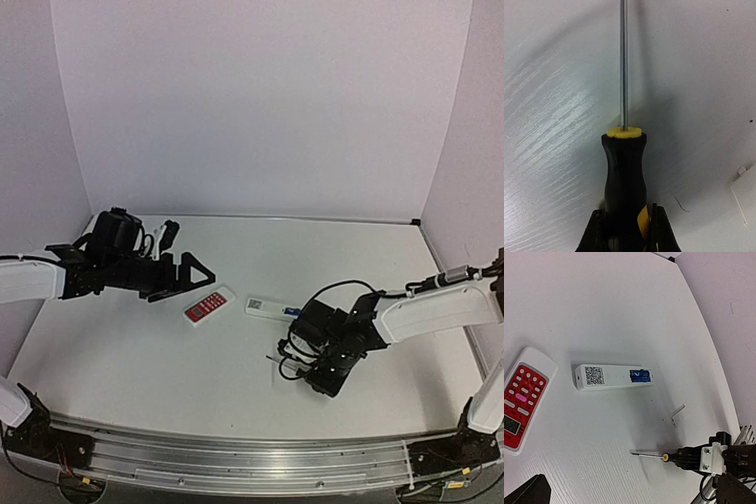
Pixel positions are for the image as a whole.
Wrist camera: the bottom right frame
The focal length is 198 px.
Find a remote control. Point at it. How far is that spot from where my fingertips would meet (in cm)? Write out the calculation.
Where the fingertips would meet: pixel (631, 489), depth ≈ 9.3 cm
Remote control: pixel (613, 375), depth ≈ 30.2 cm
Forward = object depth − fingertip depth = 30.2 − 9.3 = 20.9 cm
Right of the fingertips ≈ -2.8 cm
Down from the fingertips ≈ -7.1 cm
Distance = √(forward² + right² + down²) = √(20.9² + (-2.8)² + (-7.1)²) = 22.2 cm
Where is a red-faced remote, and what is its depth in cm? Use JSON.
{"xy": [519, 399], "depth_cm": 20.4}
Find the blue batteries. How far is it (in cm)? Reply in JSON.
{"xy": [640, 375], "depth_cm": 34.1}
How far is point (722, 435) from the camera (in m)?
0.315
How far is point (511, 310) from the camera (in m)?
0.232
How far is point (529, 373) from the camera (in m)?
0.219
